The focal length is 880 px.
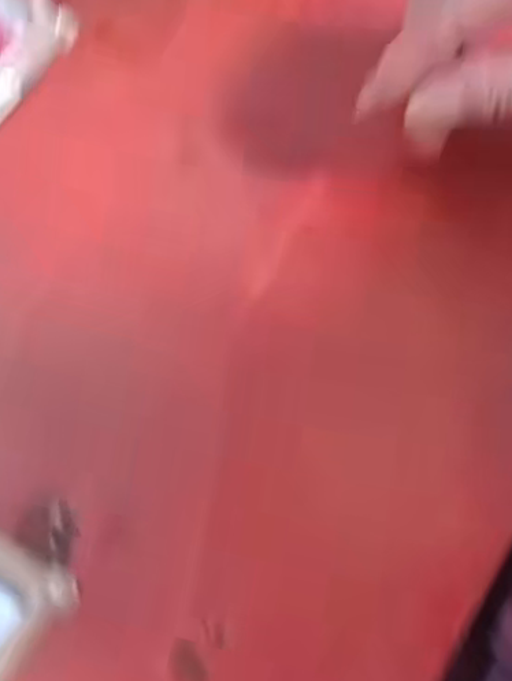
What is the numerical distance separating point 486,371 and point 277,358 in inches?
2.76

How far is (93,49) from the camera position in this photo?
32.8 centimetres

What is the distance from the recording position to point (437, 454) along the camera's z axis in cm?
30.0

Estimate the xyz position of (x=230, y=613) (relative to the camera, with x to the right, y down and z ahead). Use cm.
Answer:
(-0.8, 8.8, 27.8)

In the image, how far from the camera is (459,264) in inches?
12.42

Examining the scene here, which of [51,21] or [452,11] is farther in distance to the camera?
[51,21]

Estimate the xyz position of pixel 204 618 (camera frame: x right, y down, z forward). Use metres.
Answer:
(-0.016, 0.089, 0.276)

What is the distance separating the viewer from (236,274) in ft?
1.029

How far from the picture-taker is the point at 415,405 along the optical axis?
1.003ft

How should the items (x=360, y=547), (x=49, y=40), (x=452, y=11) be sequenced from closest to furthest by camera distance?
(x=452, y=11), (x=360, y=547), (x=49, y=40)

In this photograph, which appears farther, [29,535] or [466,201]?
[466,201]

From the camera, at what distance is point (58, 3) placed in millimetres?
332

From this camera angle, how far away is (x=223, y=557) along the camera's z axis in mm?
285

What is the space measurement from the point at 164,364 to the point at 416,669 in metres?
0.126

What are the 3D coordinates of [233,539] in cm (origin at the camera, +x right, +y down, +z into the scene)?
(-0.8, 6.6, 28.7)

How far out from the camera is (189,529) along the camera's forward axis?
0.286m

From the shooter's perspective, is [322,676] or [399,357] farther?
[399,357]

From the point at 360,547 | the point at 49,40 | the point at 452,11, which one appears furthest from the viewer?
the point at 49,40

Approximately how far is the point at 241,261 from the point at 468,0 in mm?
107

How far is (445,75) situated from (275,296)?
87 mm

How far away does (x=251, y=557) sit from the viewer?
0.286 meters

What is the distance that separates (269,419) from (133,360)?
5.0 centimetres

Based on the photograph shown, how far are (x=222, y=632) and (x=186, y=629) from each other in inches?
0.45
